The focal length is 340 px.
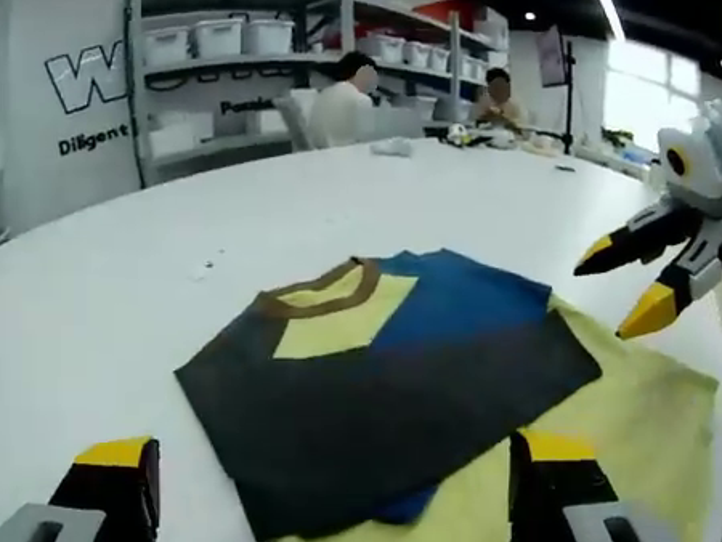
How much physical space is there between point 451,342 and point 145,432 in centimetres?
24.2

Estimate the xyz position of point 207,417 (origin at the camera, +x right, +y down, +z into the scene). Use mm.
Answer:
(-99, 96, 191)

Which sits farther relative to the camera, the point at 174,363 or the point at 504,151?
the point at 504,151

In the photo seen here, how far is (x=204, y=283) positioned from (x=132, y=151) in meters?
2.296

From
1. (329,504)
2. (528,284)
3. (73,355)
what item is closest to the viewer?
(329,504)

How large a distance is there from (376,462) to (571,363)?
188 millimetres

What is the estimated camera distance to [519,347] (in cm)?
26.2

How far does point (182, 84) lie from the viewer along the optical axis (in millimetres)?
1990

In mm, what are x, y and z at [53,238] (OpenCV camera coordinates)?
(-643, -82, 499)

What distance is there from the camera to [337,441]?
18.2 cm

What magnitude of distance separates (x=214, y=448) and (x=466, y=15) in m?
5.370

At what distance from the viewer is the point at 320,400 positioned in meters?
0.212

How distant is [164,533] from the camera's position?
0.119 metres

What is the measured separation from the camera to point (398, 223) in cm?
50.5

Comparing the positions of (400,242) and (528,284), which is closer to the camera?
(528,284)

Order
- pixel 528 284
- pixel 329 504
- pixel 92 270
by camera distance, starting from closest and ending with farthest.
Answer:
pixel 329 504 < pixel 528 284 < pixel 92 270

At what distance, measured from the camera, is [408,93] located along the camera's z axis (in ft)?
11.253

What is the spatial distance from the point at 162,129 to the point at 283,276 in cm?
195.8

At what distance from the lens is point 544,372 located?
23.5 centimetres

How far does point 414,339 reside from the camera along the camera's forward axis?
0.270m

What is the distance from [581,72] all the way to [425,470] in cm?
602.3

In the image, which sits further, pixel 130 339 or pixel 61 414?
pixel 130 339

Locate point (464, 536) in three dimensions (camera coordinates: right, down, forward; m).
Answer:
(0.058, 0.136, 0.131)
